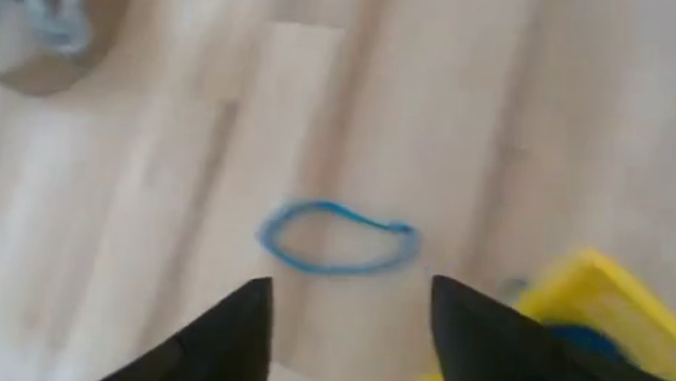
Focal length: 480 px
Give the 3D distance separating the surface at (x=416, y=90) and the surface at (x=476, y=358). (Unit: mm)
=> 176 millimetres
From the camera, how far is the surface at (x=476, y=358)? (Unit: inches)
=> 3.3 inches
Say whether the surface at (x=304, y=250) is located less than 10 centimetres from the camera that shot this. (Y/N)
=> N
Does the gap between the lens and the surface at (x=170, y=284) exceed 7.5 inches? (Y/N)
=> Y
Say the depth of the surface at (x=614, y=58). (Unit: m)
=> 0.216 metres
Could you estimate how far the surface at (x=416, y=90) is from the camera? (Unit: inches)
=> 9.5 inches
